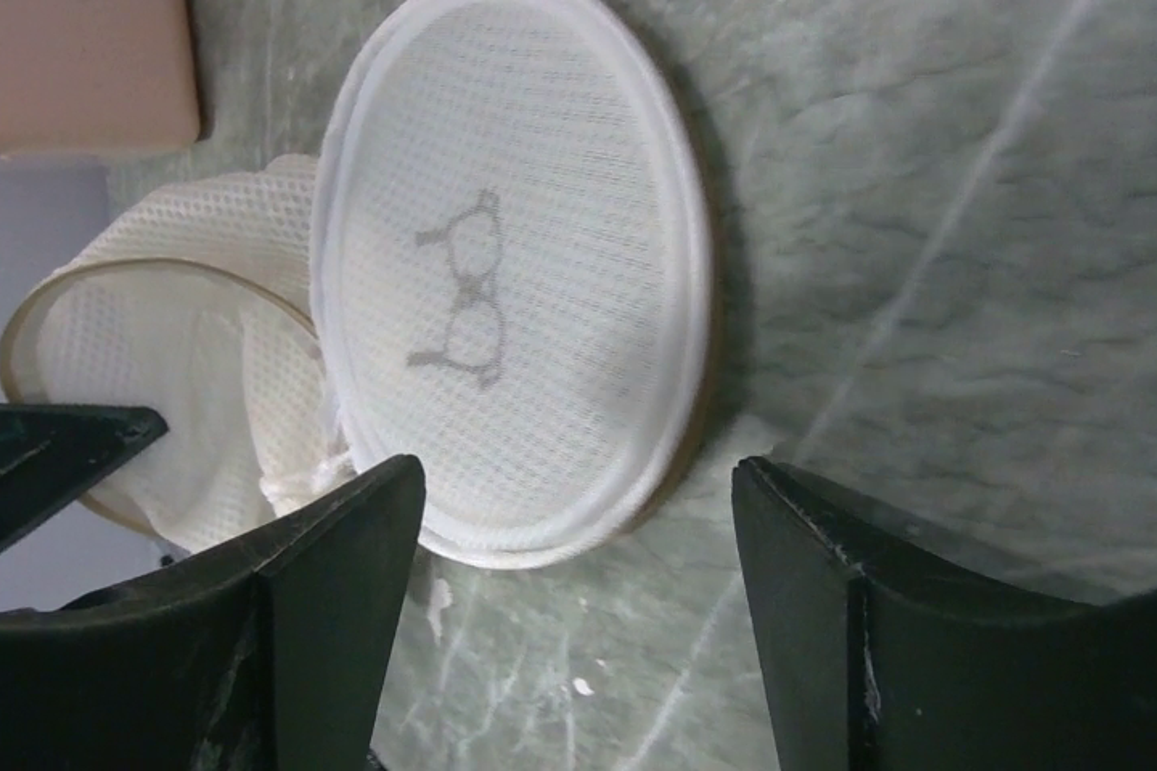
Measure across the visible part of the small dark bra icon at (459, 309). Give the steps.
Real size ≈ 4.5 cm
Endpoints: (455, 368), (467, 209)
Size in the image = √((467 - 455)² + (368 - 209)²) = 159 px
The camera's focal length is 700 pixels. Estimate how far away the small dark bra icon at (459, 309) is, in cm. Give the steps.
Distance from the camera = focal length · real size / size in the image = 700 · 4.5 / 159 = 19.8 cm
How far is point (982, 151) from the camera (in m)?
0.11
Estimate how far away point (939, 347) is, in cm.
12.0
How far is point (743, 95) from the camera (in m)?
0.14
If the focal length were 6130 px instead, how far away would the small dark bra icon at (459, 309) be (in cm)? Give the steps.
Distance from the camera = focal length · real size / size in the image = 6130 · 4.5 / 159 = 173.5 cm
